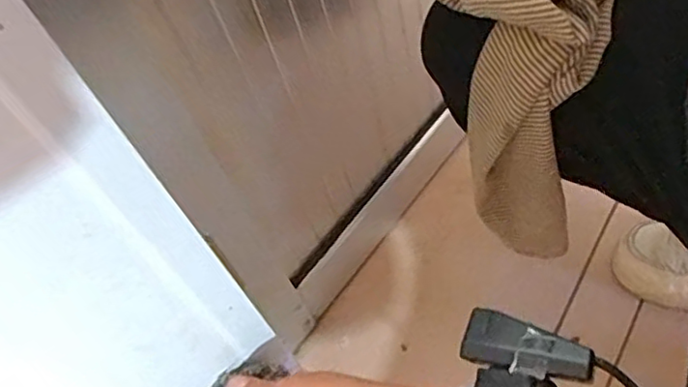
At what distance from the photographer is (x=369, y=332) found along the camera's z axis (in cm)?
72.5

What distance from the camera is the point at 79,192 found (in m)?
0.266

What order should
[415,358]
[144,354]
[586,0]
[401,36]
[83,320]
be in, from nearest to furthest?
[83,320]
[144,354]
[586,0]
[401,36]
[415,358]

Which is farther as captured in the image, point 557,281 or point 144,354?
point 557,281

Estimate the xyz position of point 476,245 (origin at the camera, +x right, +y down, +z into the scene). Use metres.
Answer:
(0.165, 0.063, 0.768)

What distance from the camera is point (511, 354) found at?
1.053 ft

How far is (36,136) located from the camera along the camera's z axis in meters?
0.241

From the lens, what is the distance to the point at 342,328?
2.398 ft

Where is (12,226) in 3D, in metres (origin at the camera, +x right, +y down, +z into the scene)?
(-0.114, 0.011, 0.252)

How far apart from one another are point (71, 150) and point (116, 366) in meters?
0.120

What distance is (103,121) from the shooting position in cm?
25.9

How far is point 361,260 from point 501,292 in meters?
0.169

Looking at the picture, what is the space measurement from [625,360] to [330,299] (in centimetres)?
33.4

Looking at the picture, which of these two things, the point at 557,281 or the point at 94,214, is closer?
the point at 94,214

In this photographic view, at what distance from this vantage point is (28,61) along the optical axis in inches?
8.96

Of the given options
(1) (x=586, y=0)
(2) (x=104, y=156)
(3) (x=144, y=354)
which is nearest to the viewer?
(2) (x=104, y=156)

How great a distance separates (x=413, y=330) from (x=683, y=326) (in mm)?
297

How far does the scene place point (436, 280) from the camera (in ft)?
2.468

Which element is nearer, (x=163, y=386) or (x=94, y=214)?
(x=94, y=214)

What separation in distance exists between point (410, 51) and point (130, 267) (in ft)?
1.384

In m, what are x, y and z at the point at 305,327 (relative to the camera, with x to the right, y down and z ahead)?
(-0.037, 0.148, 0.732)

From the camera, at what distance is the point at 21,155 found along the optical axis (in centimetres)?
24.1
